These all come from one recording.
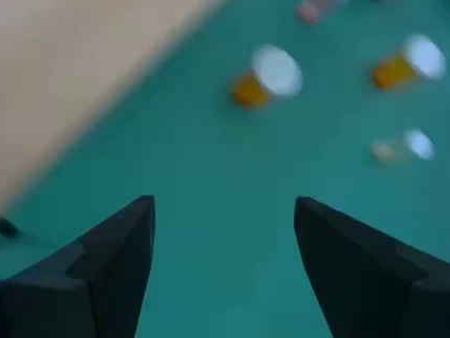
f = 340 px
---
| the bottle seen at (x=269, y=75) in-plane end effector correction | right by 2 inches / up by 0 inches |
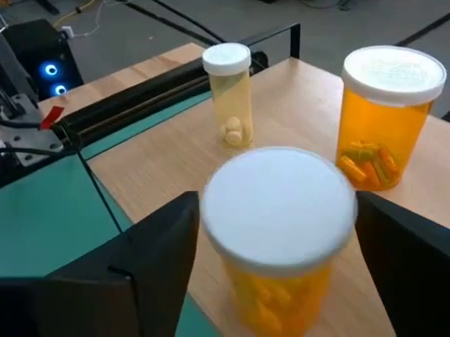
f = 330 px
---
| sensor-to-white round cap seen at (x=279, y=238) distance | 3 inches |
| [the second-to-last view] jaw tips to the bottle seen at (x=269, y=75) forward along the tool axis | 9 inches |
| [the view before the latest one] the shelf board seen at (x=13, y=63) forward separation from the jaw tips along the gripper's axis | 9 inches |
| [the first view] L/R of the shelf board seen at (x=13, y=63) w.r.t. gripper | left |
